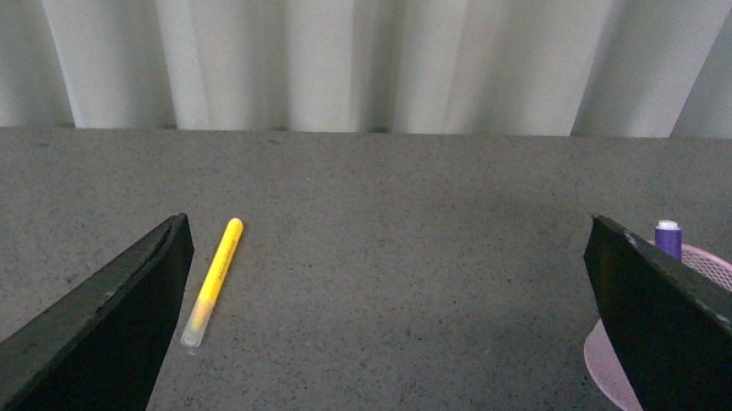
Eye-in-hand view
Input: How much should the hand move in the plane perpendicular to the gripper's axis to point right at the yellow pen at pixel (213, 281)? (Unit: mm) Answer in a sentence.
Output: Lining up the fingers on the yellow pen at pixel (213, 281) means moving them 116 millimeters left and 246 millimeters down.
Input: What's the lateral misalignment of the purple pen at pixel (667, 230) relative to the jaws? (Unit: mm) Answer in a sentence.
Output: Taken left-right from the claw, the purple pen at pixel (667, 230) is located 220 millimeters right.
Input: The yellow pen at pixel (213, 281) is how far from the camera? (Unit: mm) Answer in a sentence.
Output: From the viewpoint of this photo, the yellow pen at pixel (213, 281) is 413 millimeters away.
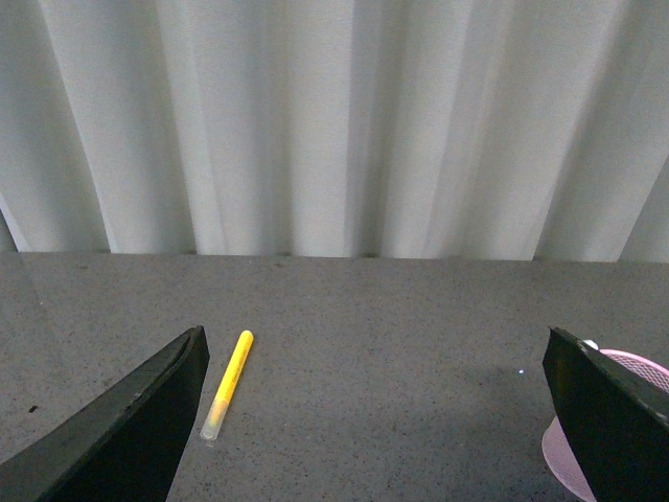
Input: How much should the hand move in the plane perpendicular to the gripper's axis to point right at the yellow pen at pixel (226, 389)? (Unit: mm) Answer in a sentence.
Output: Lining up the fingers on the yellow pen at pixel (226, 389) means moving them 115 millimeters left and 248 millimeters down.
Input: The yellow pen at pixel (226, 389) is how far from the camera? (Unit: mm) Answer in a sentence.
Output: From the viewpoint of this photo, the yellow pen at pixel (226, 389) is 409 millimeters away.
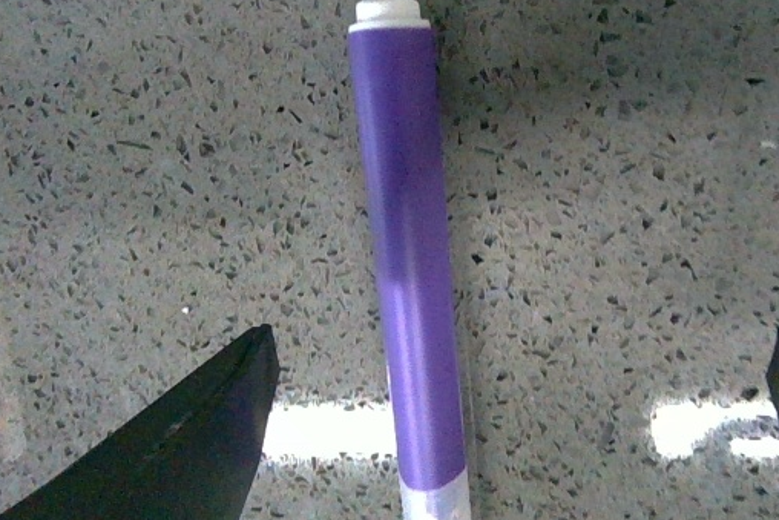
Input: How much should the hand move in the plane perpendicular to the gripper's axis to point right at the purple pen at pixel (390, 40)? (Unit: mm) Answer in a sentence.
Output: Lining up the fingers on the purple pen at pixel (390, 40) means moving them 21 millimeters left and 44 millimeters up.
Input: The purple pen at pixel (390, 40) is how far from the camera? (Unit: mm) Answer in a sentence.
Output: From the viewpoint of this photo, the purple pen at pixel (390, 40) is 106 millimeters away.
